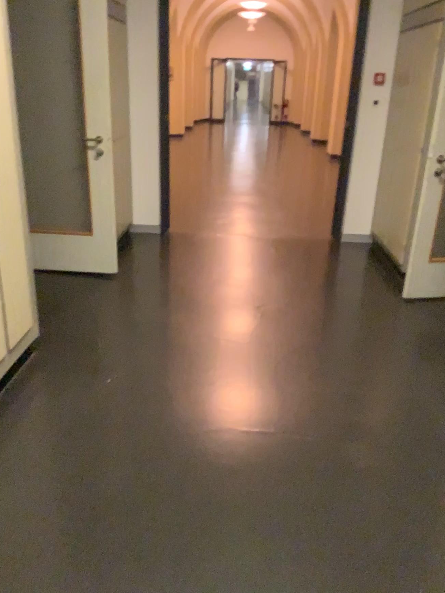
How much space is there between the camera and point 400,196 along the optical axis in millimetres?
4218

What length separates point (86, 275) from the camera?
13.3 ft

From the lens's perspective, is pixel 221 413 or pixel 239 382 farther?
pixel 239 382

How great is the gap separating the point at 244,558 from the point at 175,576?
0.74ft

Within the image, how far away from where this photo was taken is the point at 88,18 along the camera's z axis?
3.45 metres

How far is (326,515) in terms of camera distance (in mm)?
1899

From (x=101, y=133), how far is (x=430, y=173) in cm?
225

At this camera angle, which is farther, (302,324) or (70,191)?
(70,191)

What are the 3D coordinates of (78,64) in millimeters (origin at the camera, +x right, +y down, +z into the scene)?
(-972, -1571, 3581)

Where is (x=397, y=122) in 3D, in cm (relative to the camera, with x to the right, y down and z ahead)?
(145, -144, 439)

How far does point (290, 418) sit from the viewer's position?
8.03 ft

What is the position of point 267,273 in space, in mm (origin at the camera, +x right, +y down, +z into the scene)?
(358, -186, 4255)

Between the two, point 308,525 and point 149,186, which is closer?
point 308,525

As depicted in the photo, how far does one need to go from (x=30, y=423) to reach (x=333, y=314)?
2060 millimetres

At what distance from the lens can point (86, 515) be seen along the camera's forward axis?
1851 mm

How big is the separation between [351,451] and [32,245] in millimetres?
2867

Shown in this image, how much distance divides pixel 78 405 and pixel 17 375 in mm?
439

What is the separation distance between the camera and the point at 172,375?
278 centimetres

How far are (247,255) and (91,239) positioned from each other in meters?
1.35

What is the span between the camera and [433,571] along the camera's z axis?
170cm

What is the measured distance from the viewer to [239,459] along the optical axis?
216cm

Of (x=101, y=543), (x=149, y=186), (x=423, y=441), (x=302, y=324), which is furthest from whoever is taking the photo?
(x=149, y=186)

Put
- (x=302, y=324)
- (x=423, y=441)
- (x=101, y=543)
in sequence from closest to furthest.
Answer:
(x=101, y=543) → (x=423, y=441) → (x=302, y=324)
